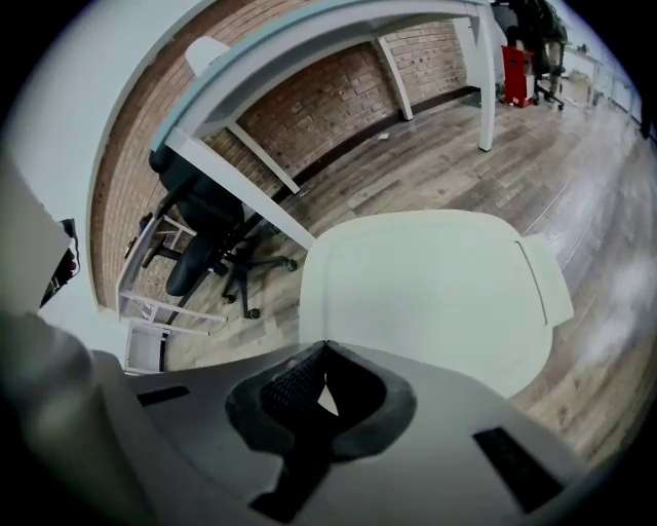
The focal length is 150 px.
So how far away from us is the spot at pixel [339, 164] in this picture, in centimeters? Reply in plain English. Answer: Seen from the camera, the spot at pixel [339, 164] lies at a depth of 103.8 cm.
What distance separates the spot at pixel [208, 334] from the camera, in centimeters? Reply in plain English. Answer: The spot at pixel [208, 334] sits 108.2 cm from the camera.
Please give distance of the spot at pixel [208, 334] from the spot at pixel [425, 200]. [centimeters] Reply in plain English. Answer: The spot at pixel [208, 334] and the spot at pixel [425, 200] sit about 176.6 cm from each other.
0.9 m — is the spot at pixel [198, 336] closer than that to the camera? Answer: No
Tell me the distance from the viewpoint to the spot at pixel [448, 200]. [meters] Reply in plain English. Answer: From the viewpoint of this photo, the spot at pixel [448, 200] is 0.541 m away.
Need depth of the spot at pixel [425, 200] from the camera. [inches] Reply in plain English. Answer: From the lens, the spot at pixel [425, 200] is about 23.5 in away.
